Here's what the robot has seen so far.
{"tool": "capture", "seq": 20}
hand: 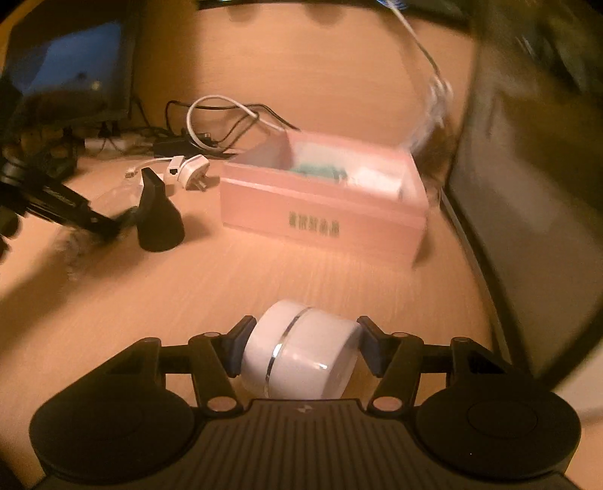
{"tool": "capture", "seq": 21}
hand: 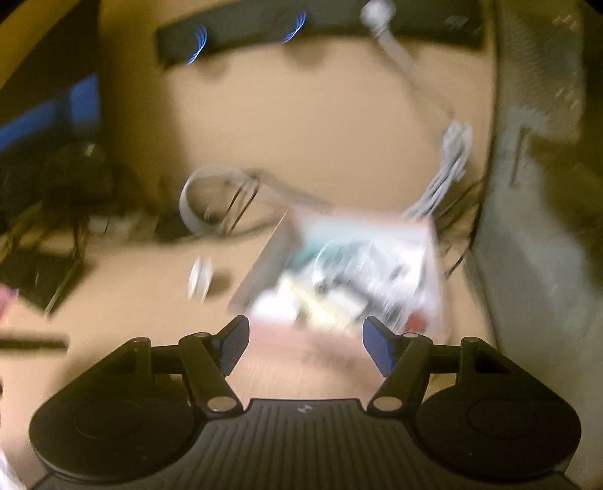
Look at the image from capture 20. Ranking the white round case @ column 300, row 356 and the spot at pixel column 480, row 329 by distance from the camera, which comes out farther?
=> The spot at pixel column 480, row 329
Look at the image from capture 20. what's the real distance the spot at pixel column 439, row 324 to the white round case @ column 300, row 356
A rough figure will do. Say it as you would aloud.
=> Sixteen centimetres
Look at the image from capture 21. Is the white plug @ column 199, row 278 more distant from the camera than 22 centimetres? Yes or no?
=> Yes
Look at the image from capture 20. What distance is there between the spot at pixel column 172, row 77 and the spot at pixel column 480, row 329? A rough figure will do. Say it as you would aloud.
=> Sixty-six centimetres
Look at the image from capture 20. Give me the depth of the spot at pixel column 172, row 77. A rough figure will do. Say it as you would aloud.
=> Forty-five centimetres
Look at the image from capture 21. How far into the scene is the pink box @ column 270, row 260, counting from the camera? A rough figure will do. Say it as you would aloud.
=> Thirty-four centimetres
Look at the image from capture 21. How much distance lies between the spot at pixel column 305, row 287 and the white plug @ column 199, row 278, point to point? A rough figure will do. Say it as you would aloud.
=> Fourteen centimetres
